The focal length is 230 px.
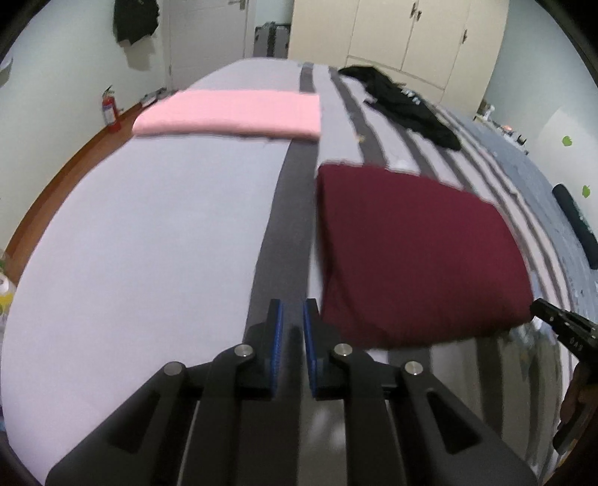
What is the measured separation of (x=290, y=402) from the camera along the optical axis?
0.119 meters

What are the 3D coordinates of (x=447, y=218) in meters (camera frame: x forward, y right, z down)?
(0.195, 0.157, -0.026)

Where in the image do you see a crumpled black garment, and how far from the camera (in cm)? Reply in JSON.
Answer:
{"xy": [407, 108], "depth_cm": 44.6}

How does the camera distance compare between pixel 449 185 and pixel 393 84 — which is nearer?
pixel 449 185

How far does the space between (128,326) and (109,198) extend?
0.167 m

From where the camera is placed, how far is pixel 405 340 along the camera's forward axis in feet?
0.447

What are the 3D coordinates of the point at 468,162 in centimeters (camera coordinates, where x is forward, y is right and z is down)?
(38.5, 39.8, -18.4)

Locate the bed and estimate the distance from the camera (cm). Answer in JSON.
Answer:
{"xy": [130, 243], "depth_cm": 17.6}

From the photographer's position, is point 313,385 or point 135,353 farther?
point 135,353

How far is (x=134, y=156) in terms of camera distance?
260 millimetres

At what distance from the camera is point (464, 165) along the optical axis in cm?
36.8

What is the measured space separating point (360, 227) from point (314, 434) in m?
0.152

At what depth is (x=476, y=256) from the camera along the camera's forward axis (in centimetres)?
17.0

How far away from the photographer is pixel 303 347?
143mm

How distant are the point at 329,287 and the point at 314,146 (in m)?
0.221

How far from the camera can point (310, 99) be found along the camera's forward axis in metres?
0.362

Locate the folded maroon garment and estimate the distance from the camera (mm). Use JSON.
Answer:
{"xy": [415, 246], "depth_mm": 168}

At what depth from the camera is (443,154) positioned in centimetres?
37.3

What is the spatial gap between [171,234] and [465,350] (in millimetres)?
282

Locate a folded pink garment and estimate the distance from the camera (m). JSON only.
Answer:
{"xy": [231, 113], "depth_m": 0.303}

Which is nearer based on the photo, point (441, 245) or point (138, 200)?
point (441, 245)
